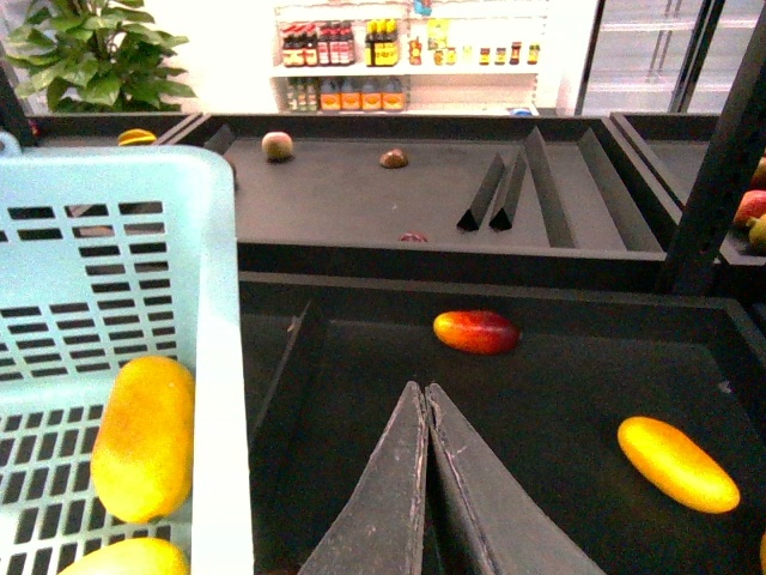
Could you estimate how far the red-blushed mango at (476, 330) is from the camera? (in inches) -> 27in.
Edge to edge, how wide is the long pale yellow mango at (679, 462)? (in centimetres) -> Best guess: 6cm.
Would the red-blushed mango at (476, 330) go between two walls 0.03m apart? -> No.
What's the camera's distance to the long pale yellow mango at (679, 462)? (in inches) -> Depth: 20in.
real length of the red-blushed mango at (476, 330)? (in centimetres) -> It's about 12cm long.
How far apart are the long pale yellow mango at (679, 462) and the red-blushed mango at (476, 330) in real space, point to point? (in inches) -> 11in
